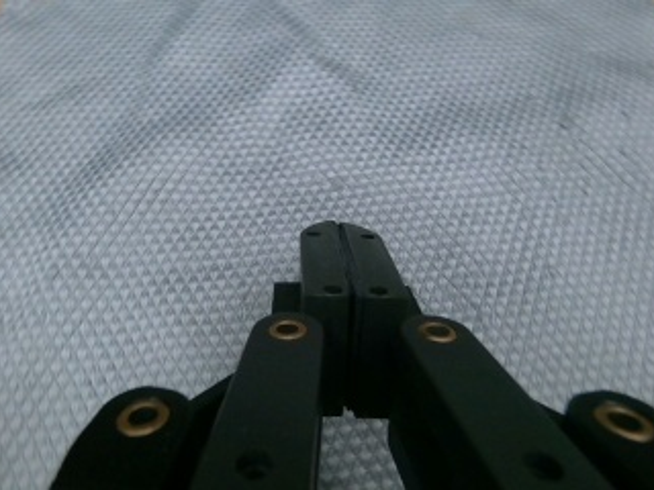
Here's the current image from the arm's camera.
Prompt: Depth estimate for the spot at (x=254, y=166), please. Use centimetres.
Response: 16.4

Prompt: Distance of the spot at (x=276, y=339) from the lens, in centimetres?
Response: 6.9

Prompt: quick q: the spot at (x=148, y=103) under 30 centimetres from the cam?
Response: Yep.

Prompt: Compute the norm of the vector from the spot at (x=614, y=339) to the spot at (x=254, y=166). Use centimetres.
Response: 13.4

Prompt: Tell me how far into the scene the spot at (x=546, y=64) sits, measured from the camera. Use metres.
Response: 0.194

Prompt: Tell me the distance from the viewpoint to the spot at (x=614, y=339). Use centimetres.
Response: 14.6

